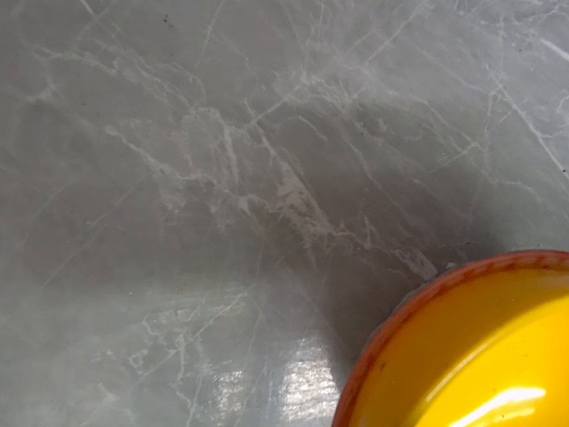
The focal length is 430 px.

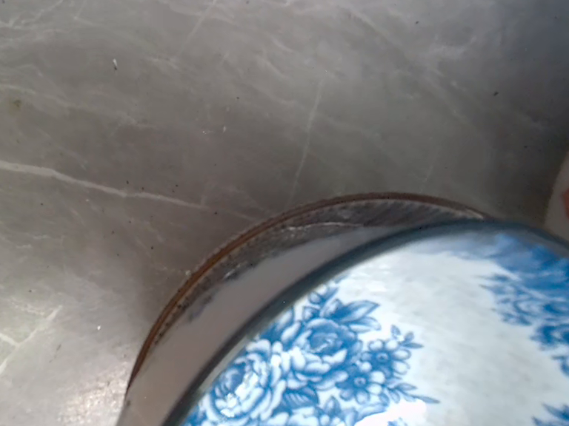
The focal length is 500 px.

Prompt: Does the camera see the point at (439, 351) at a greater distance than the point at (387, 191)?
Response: Nope.

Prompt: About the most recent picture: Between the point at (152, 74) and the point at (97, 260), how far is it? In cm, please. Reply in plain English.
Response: I'd say 6.1 cm.

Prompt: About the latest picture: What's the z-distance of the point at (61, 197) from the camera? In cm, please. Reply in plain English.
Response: Somewhere near 15.3 cm.

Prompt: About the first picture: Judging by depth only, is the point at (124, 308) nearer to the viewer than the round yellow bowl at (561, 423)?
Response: Nope.

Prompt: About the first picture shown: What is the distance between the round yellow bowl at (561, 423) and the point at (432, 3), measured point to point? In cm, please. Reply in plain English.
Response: Straight line: 14.8 cm.

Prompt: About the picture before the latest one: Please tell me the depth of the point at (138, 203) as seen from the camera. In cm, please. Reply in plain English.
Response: I'd estimate 17.2 cm.

